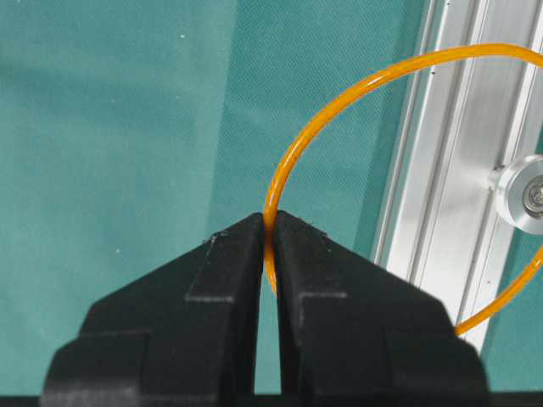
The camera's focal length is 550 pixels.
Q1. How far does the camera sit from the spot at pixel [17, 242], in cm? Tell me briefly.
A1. The spot at pixel [17, 242] sits about 28.0 cm away.

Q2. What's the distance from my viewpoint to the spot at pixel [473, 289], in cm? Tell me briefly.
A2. It's roughly 27.6 cm from the lens.

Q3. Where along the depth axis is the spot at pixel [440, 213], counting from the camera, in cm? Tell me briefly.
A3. That's 26.4 cm.

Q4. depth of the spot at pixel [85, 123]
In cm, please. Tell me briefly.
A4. It's 26.8 cm away.

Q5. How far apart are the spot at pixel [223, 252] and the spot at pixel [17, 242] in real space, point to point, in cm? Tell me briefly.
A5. About 20.5 cm.

